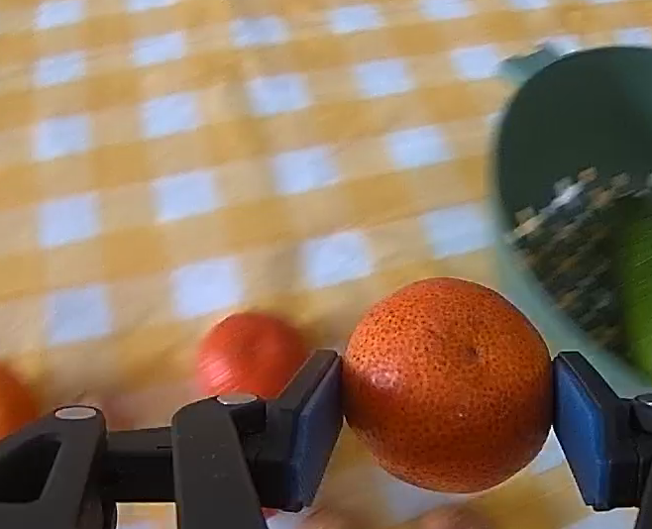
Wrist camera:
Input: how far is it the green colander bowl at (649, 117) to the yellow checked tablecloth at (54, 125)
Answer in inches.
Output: 12.8 inches
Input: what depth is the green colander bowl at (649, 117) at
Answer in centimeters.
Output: 35.6 centimeters
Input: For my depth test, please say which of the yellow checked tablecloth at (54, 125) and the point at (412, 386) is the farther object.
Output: the yellow checked tablecloth at (54, 125)
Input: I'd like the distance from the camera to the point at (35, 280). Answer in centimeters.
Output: 34.0 centimeters
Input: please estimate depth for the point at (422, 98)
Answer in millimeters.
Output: 415 millimeters
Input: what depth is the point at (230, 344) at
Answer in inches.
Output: 11.3 inches
